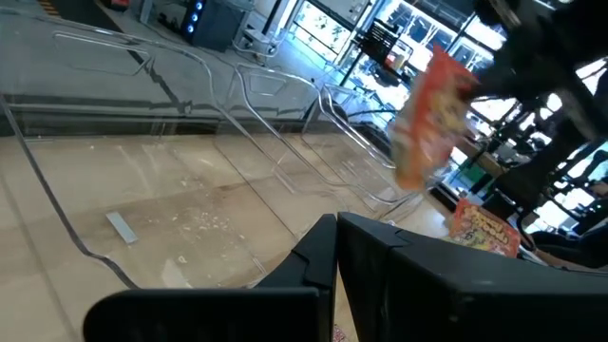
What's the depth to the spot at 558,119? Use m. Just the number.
0.297
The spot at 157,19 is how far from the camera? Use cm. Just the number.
252.4
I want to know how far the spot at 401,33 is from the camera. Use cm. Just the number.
236.0
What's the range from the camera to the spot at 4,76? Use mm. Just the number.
243
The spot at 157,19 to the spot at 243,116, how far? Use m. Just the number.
2.644
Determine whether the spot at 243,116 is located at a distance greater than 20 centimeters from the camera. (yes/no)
Yes.
